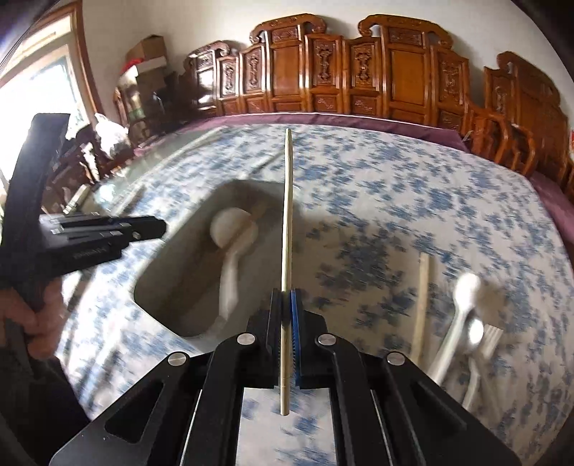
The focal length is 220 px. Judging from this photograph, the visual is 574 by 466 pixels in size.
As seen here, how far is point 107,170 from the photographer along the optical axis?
45.81 inches

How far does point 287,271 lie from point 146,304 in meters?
0.172

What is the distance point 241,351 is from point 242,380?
0.036ft

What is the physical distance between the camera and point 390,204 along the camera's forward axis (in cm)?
29.7

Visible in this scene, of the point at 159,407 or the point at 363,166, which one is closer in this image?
the point at 159,407

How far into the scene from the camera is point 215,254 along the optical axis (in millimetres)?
274

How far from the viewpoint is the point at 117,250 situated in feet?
0.368

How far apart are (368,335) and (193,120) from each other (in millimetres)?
1894

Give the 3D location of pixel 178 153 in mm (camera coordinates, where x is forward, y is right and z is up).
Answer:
(597, -337, 277)

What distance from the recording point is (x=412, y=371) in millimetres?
56

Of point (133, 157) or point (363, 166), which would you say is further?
point (133, 157)

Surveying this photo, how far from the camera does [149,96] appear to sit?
1.280 metres

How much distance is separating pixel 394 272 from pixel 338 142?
36.6 centimetres

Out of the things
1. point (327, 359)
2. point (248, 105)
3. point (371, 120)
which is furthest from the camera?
point (248, 105)

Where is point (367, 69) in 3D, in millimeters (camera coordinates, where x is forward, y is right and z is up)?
(837, 431, 906)

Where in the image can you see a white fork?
[490, 341]

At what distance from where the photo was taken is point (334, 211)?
301mm

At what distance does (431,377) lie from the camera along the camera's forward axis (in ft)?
0.443

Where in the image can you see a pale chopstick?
[286, 229]
